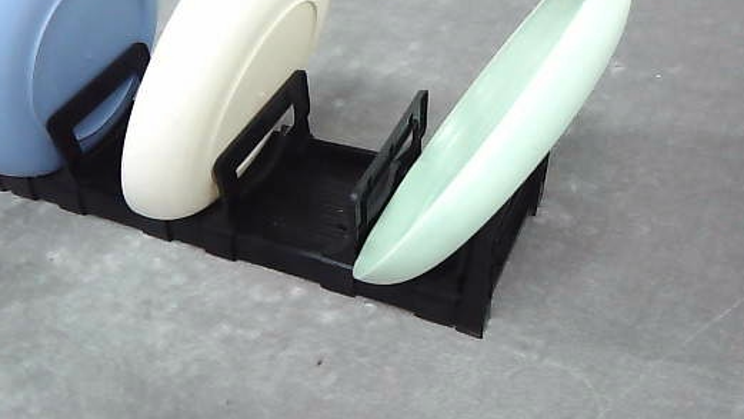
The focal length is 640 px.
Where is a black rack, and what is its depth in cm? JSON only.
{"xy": [300, 213], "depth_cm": 43.5}
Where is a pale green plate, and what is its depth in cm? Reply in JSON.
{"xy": [529, 93], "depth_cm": 23.9}
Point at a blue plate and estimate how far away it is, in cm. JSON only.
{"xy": [30, 29], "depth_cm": 37.0}
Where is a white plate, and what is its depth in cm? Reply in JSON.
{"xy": [246, 22], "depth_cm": 31.7}
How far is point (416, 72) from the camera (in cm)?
53.4
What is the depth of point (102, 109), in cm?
47.3
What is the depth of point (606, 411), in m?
0.326
